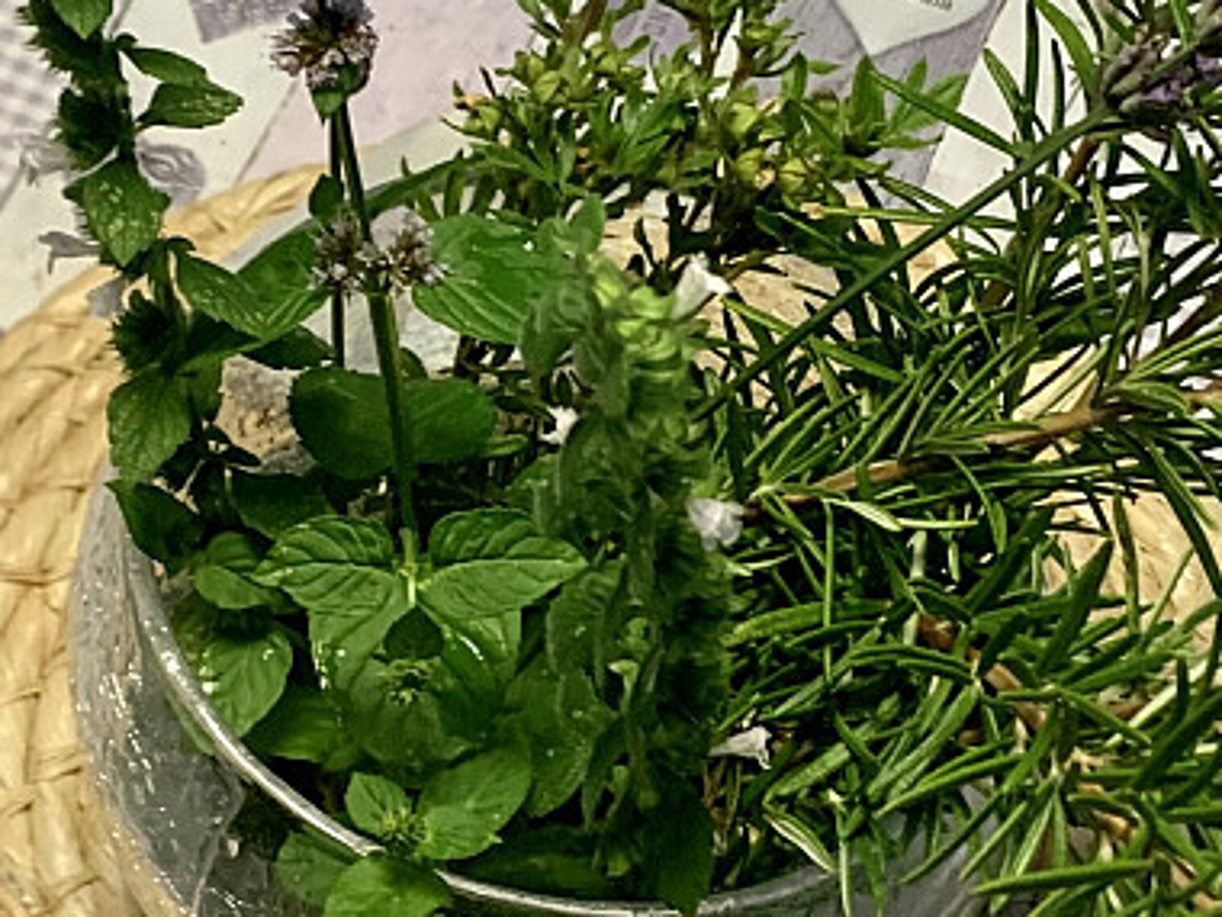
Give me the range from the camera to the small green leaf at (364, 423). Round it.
25in
